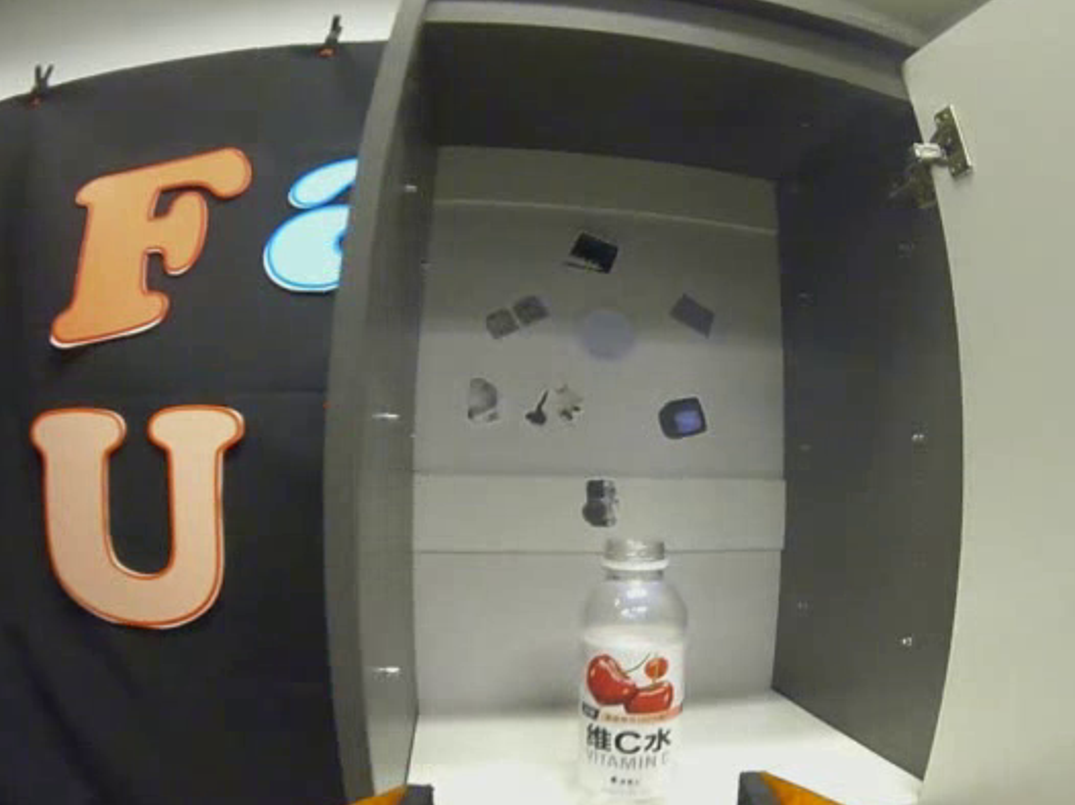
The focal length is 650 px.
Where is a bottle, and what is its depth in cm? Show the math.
Location: (634, 605)
Opposite edges: (581, 676), (685, 680)
Size in pixels = √((685 - 581)² + (680 - 676)²) = 104 px
Actual size ≈ 6.2 cm
Distance from the camera = focal length · actual size / size in pixels = 650 · 6.2 / 104 = 38.8 cm
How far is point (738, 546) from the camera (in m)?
0.65
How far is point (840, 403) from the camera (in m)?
0.54
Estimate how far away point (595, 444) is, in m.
0.63
